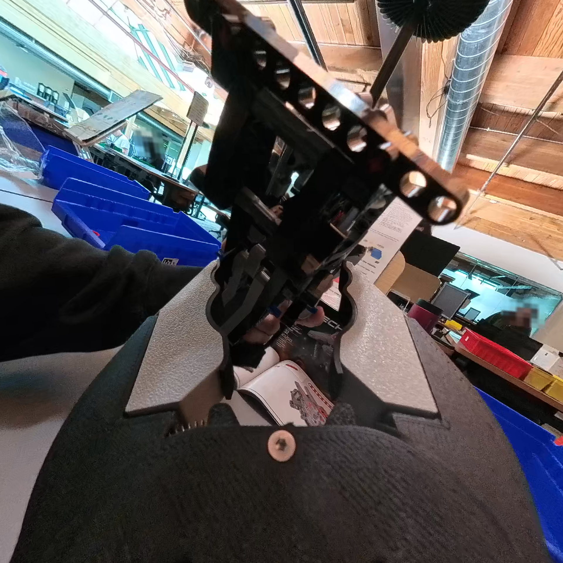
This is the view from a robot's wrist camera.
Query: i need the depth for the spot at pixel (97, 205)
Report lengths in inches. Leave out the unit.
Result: 21.3
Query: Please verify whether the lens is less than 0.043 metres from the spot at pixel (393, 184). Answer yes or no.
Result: No.
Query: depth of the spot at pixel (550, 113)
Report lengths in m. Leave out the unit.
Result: 2.760
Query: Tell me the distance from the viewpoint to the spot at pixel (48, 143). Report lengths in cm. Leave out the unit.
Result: 119.0
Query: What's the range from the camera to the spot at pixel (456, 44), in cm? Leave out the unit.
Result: 204.7
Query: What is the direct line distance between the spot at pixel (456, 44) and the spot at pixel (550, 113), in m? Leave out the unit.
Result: 1.786
